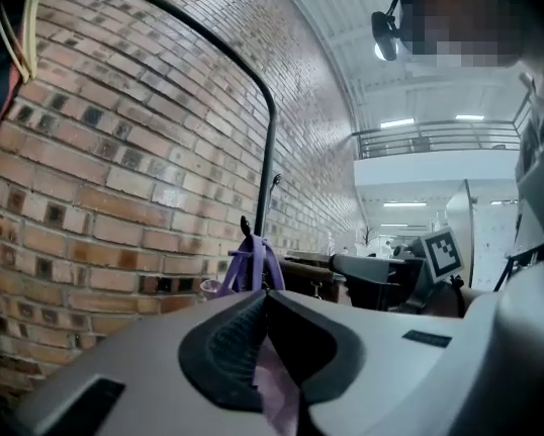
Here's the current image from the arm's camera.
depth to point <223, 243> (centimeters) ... 52.8
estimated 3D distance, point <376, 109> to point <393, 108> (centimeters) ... 60.7
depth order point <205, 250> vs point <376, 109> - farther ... point <376, 109>
